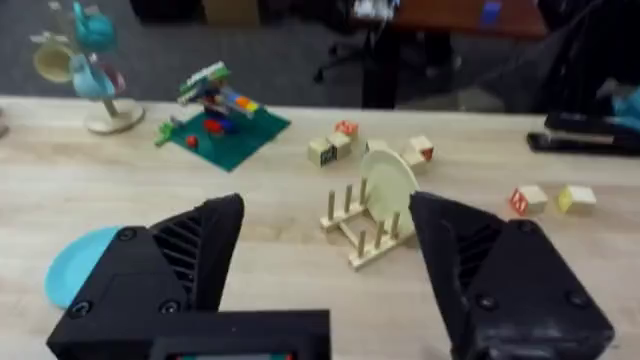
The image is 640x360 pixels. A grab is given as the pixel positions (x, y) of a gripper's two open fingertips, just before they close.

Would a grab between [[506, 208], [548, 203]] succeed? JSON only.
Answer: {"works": true}

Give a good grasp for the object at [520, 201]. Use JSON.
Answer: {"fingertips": [[504, 194], [550, 216]]}

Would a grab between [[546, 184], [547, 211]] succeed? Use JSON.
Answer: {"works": false, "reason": "misses"}

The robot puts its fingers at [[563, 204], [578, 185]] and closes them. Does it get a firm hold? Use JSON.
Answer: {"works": false, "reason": "finger_hits_object"}

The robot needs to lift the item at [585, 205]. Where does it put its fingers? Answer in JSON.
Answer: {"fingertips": [[547, 207], [606, 214]]}

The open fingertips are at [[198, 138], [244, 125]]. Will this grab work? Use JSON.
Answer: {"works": true}

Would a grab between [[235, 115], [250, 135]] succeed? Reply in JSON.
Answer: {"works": false, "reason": "misses"}

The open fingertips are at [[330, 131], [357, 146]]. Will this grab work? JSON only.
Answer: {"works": true}

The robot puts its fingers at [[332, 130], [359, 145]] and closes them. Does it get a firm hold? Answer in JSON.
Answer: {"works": true}

